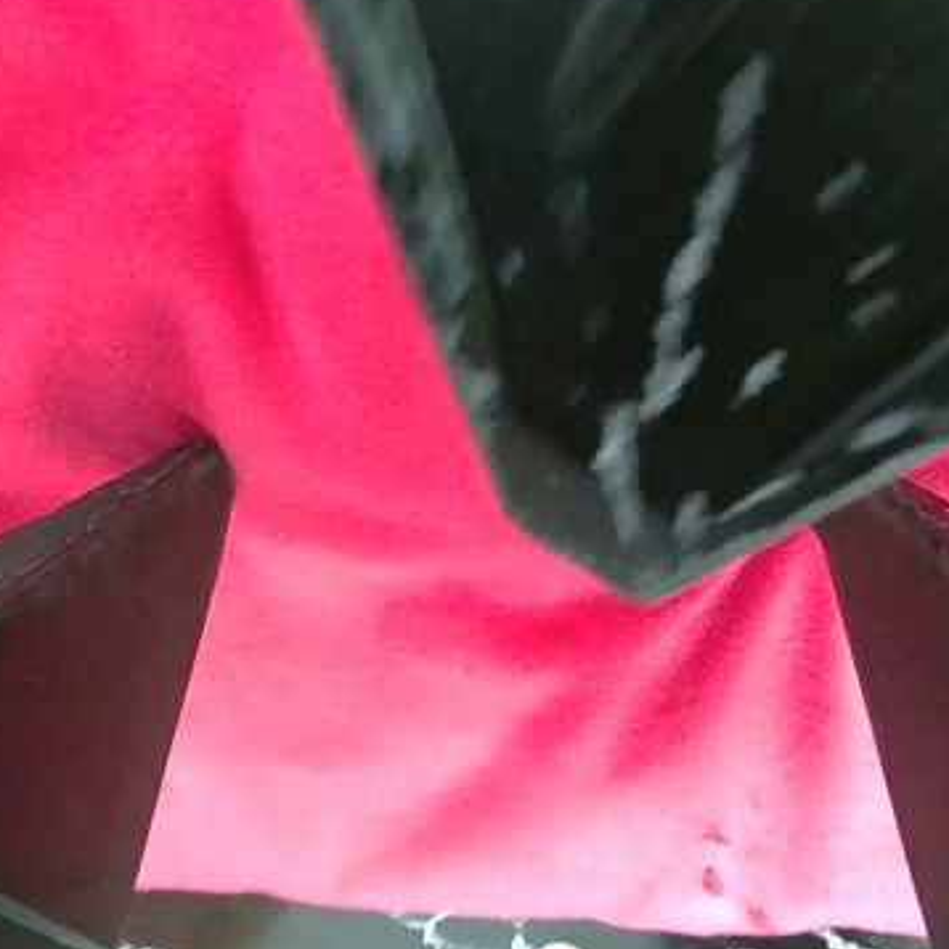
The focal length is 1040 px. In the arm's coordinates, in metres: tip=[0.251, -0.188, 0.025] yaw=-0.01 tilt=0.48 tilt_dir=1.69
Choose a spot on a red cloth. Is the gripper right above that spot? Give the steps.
Red cloth: pixel (35, 210)
Spot straight below the gripper: (525, 475)
Error right in the image ~ -0.063 m
Error up in the image ~ 0.040 m
Image right, in the arm's axes = (cos(yaw), sin(yaw)) = (cos(-0.01), sin(-0.01)) = (1.000, -0.010)
Image up, in the arm's axes = (-sin(yaw), cos(yaw)) = (0.010, 1.000)
Move = error right * image right + error up * image up = -0.063 * (1.000, -0.010) + 0.040 * (0.010, 1.000) = (-0.063, 0.041) m
Target = tip + move = (0.251, -0.188) + (-0.063, 0.041) = (0.188, -0.147) m
Distance to move = sqrt((-0.063)**2 + 0.041**2) = 0.075 m
Lined up (within 0.02 m)? 0.075 >= 0.02, so no
